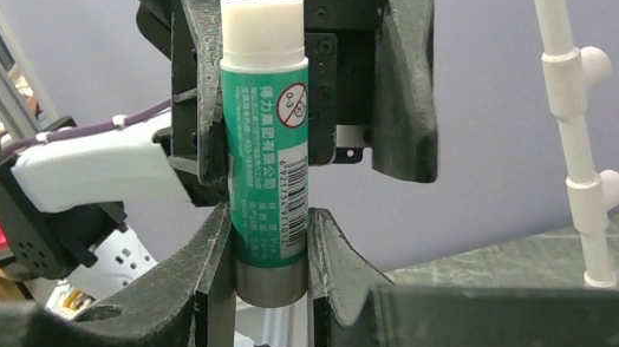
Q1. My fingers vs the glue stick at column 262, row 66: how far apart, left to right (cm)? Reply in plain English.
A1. Something like 0.2 centimeters to the left.

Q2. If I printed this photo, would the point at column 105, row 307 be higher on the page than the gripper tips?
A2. No.

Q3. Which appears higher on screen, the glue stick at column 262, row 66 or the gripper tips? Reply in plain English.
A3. The glue stick at column 262, row 66 is higher in the 2D image.

